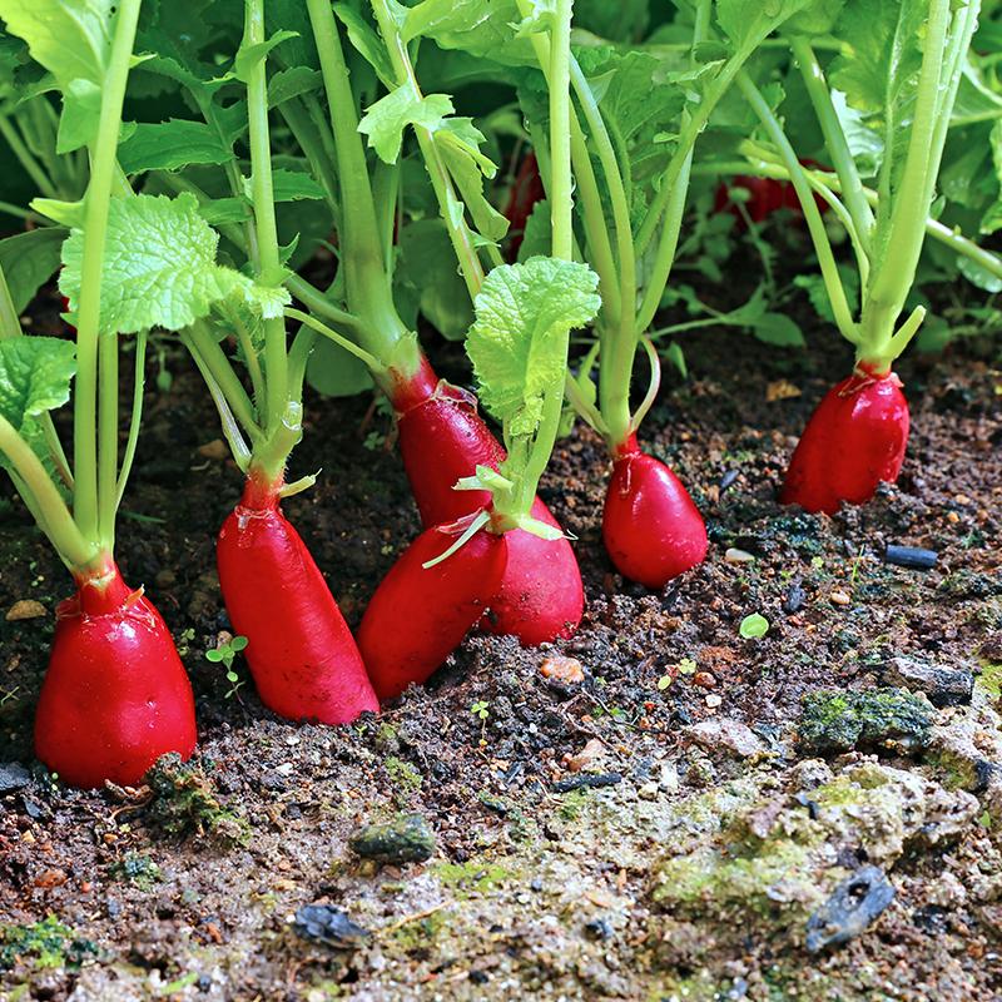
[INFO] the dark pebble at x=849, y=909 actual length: 1.8 centimetres.
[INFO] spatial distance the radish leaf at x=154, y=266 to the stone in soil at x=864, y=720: 15.5 centimetres.
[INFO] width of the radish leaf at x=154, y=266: 2.3 centimetres.
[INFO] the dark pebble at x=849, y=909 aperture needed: 0.8 centimetres.
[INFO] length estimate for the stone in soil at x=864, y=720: 2.5 centimetres.
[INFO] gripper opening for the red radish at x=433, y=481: 2.4 centimetres.
